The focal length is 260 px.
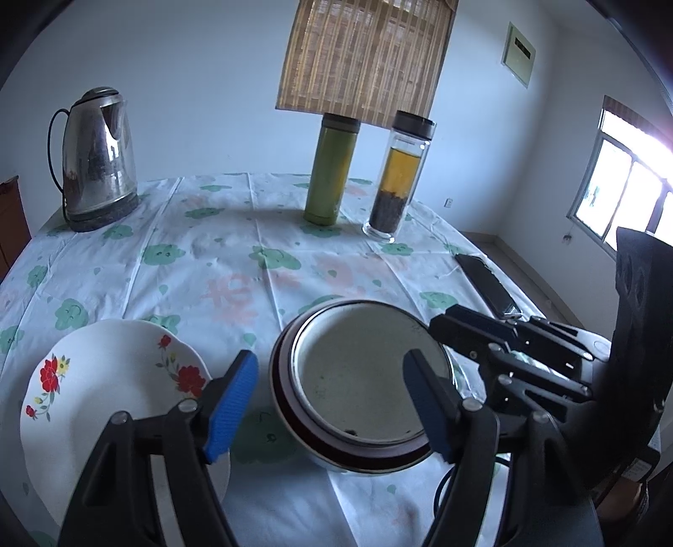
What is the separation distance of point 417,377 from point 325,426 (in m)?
0.058

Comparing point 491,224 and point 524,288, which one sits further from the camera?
point 491,224

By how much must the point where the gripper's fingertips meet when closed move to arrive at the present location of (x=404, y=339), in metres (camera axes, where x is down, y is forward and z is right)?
(0.003, 0.049, 0.055)

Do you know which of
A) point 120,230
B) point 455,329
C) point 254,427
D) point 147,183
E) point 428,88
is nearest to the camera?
point 455,329

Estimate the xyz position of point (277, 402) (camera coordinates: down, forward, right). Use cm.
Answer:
(6.3, 12.9, -2.8)

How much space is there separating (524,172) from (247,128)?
313.9 centimetres

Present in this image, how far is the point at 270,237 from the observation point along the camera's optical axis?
0.360m

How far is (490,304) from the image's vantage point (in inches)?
13.81

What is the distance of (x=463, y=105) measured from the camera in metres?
1.598

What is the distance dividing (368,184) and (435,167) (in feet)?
5.672

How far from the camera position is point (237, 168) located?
149.3cm

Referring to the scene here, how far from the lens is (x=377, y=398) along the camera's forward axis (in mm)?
165

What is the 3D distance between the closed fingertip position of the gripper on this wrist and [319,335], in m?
0.043

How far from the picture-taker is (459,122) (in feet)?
5.619

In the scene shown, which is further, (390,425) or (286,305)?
(286,305)

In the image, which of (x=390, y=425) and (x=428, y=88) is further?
(x=428, y=88)

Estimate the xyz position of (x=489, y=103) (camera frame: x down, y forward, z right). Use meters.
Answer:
(-1.743, 1.604, 1.520)

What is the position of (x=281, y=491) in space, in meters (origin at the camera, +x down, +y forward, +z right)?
(0.137, 0.132, -0.032)

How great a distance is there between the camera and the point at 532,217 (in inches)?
93.18

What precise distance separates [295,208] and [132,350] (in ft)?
1.230

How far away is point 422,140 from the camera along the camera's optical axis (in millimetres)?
321

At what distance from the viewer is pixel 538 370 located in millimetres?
93

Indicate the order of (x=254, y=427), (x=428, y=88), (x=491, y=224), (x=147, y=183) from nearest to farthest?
1. (x=254, y=427)
2. (x=147, y=183)
3. (x=428, y=88)
4. (x=491, y=224)

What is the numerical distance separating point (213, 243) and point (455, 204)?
2.613m

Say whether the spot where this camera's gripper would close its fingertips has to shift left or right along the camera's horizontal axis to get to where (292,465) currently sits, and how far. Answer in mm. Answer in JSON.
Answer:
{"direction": "left", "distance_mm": 25}

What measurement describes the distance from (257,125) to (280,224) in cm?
137.3

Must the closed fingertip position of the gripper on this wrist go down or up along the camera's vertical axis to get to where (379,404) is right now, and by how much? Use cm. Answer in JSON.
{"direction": "down", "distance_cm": 4.5}
